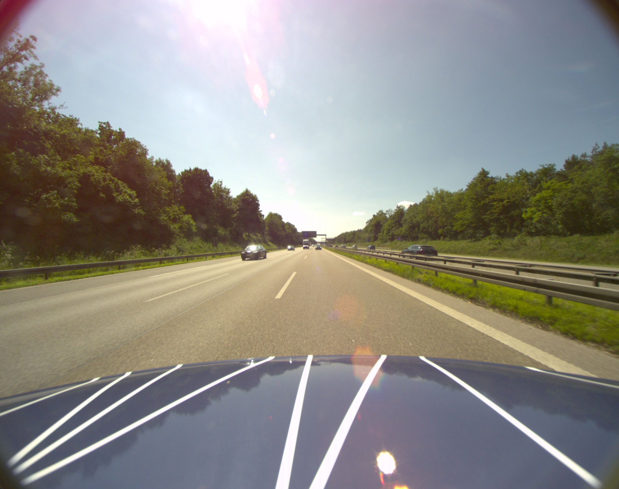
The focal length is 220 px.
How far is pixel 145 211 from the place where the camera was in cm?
2696

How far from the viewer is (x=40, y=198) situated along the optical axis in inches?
633

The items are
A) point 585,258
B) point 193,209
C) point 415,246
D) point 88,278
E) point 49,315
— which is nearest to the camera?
point 49,315

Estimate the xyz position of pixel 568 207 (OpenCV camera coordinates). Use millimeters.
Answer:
(30756, -4651, 25889)

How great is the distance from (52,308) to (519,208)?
185 ft

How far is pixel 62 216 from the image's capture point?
15.5 metres

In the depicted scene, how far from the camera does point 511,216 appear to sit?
40.2 meters

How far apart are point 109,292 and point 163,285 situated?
1.75 meters

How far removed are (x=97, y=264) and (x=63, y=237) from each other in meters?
3.73

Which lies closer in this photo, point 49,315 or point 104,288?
point 49,315

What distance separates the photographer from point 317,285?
8.83 m

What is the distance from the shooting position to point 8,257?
12.3 metres

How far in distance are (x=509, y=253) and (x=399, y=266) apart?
28683mm

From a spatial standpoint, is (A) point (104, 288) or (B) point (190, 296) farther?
(A) point (104, 288)

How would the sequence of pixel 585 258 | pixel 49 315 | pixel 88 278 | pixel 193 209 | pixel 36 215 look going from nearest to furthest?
pixel 49 315 → pixel 88 278 → pixel 36 215 → pixel 585 258 → pixel 193 209

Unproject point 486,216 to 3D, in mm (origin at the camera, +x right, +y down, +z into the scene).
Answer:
(30789, -5251, 38174)

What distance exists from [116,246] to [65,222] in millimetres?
5956

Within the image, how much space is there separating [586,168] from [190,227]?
60768 millimetres

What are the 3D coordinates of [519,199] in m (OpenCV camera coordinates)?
(38.70, -8.88, 40.35)

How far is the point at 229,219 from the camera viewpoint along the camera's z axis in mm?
57283

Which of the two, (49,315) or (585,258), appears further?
(585,258)

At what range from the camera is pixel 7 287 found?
11.0 metres

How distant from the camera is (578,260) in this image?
2187cm
